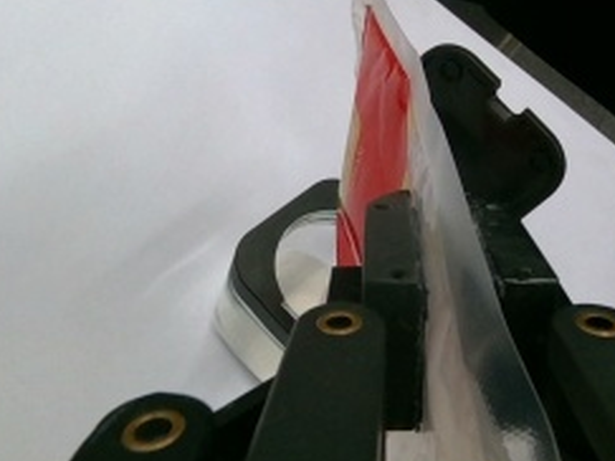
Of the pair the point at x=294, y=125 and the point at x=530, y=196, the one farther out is the point at x=294, y=125.
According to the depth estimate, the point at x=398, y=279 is 8.5 centimetres from the camera.
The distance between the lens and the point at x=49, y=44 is 34.1 centimetres.
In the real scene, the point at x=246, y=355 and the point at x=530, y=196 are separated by 15.1 centimetres, point to point.
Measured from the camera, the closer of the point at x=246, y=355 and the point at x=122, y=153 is the point at x=246, y=355.
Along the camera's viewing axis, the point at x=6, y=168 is 30.2 centimetres out.
